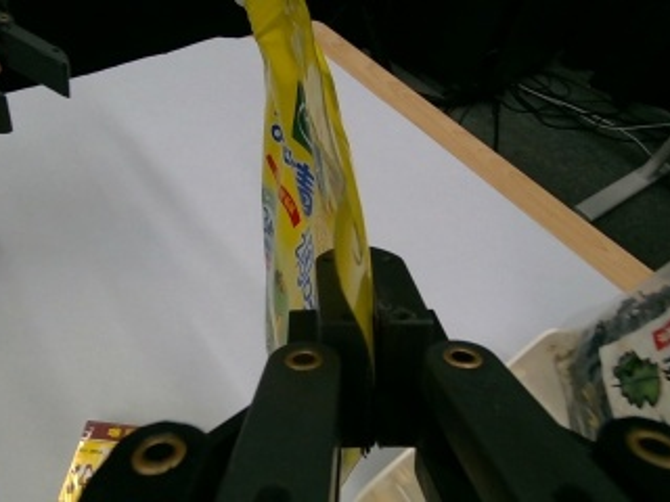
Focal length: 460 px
Input: What's the spatial distance between the pouch at pixel 304,178 and the spot at pixel 622,187?
a: 35.3 inches
b: 266.4 inches
c: 69.2 inches
d: 135.8 inches
Output: c
Input: The spot at pixel 21,195 or the spot at pixel 390,134, farther from camera?
a: the spot at pixel 21,195
b: the spot at pixel 390,134
Output: b
Input: what is distance between the spot at pixel 639,126 and the spot at pixel 256,480
a: 60.8 inches
b: 86.5 inches
c: 30.1 inches
d: 42.8 inches
Output: b
Input: Find which of the spot at pixel 622,187 and the spot at pixel 256,480 lies farther from the camera.
a: the spot at pixel 256,480
b: the spot at pixel 622,187
Output: b
Input: The pouch at pixel 304,178 or the spot at pixel 252,42, farther from camera?
a: the spot at pixel 252,42
b: the pouch at pixel 304,178
Output: a
Input: Could you tell me how far apart the spot at pixel 390,134 and the spot at pixel 21,195 really are?
a: 7.0 inches
b: 15.3 inches
Output: b
